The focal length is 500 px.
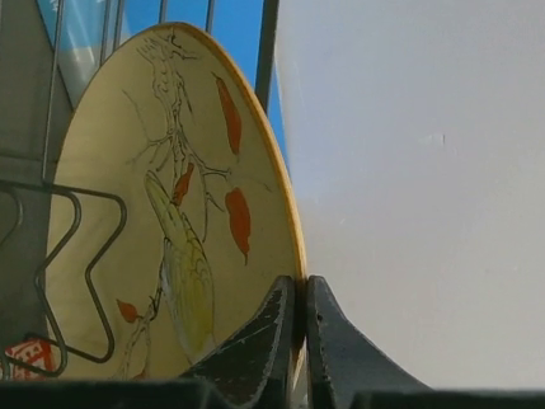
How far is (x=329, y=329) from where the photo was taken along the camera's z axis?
0.101 meters

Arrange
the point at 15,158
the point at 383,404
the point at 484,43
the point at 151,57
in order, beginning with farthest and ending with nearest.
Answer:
1. the point at 484,43
2. the point at 15,158
3. the point at 151,57
4. the point at 383,404

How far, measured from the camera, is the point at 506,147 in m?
0.445

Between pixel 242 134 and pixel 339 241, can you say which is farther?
pixel 339 241

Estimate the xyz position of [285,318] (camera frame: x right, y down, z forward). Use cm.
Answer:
(0.3, 2.5, 10.9)

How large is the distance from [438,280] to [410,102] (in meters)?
0.202

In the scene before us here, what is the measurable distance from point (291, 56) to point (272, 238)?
0.398 m

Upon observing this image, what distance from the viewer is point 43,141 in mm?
298

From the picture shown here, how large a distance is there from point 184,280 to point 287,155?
1.289 feet

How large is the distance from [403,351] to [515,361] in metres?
0.133

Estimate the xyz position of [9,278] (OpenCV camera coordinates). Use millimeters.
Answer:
(-146, 42, 287)

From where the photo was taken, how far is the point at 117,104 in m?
0.220

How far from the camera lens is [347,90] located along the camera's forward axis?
0.500 metres

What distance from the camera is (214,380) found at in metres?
0.077

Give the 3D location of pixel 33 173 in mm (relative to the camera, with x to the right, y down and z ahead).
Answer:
(-135, -17, 295)

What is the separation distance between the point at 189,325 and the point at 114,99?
10.3cm

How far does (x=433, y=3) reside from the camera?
1.395 feet

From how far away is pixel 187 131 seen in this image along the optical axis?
18.6 cm

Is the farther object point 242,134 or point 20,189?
point 20,189

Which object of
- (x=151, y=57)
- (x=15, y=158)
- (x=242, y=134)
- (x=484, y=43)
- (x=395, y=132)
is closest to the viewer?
(x=242, y=134)

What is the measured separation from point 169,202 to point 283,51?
360mm

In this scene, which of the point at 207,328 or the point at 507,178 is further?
the point at 507,178

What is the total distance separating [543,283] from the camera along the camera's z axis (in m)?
0.481
